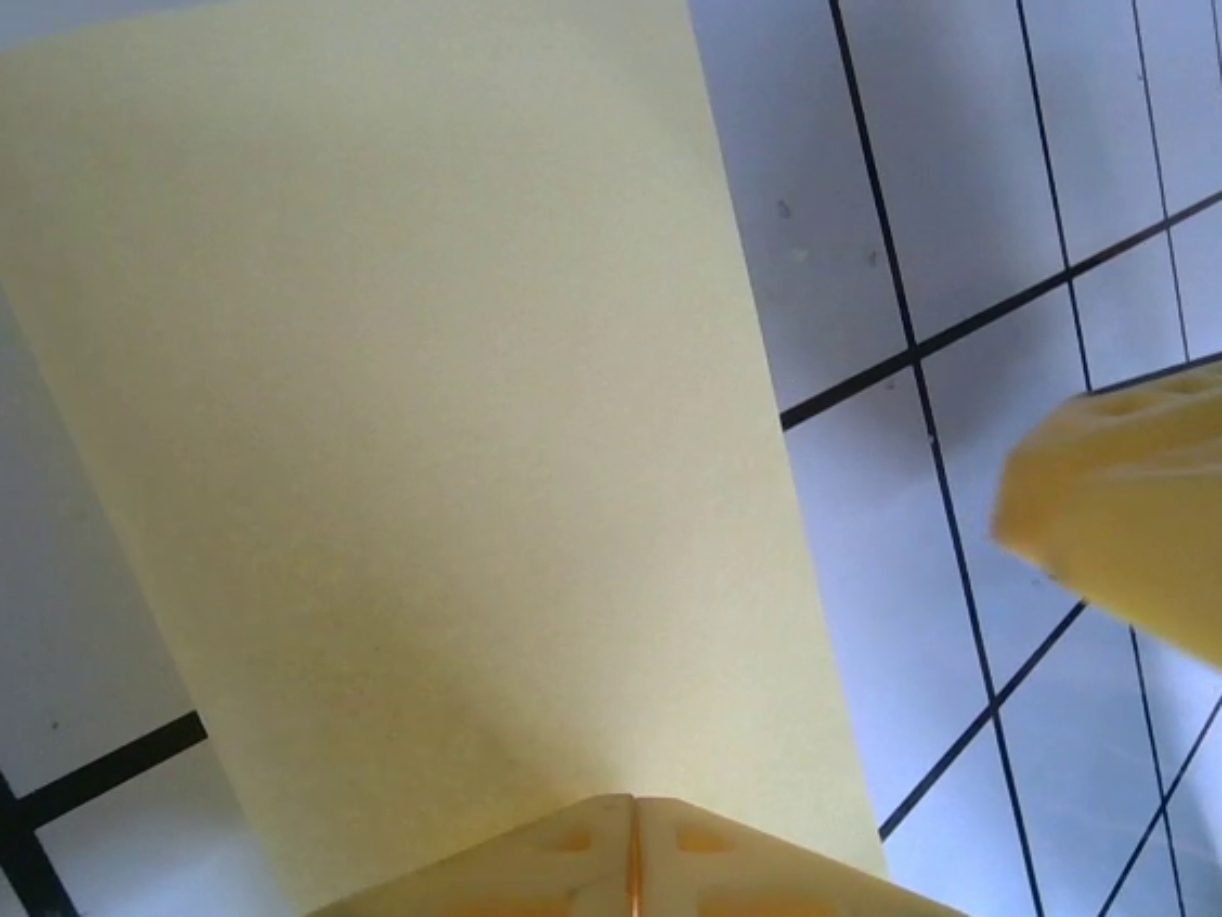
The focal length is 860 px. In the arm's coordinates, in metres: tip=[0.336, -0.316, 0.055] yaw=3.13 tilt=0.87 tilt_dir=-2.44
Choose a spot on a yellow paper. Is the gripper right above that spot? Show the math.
Yellow paper: pixel (375, 282)
Spot straight below the gripper: (442, 773)
Error right in the image: about -0.013 m
Error up in the image: about 0.069 m
Image right, in the arm's axes = (cos(yaw), sin(yaw)) = (cos(3.13), sin(3.13)) = (-1.000, 0.012)
Image up, in the arm's axes = (-sin(yaw), cos(yaw)) = (-0.012, -1.000)
Move = error right * image right + error up * image up = -0.013 * (-1.000, 0.012) + 0.069 * (-0.012, -1.000) = (0.012, -0.069) m
Target = tip + move = (0.336, -0.316) + (0.012, -0.069) = (0.348, -0.385) m
Distance to move = sqrt(0.012^2 + (-0.069)^2) = 0.070 m
Lined up (within 0.02 m)? 0.070 >= 0.02, so no
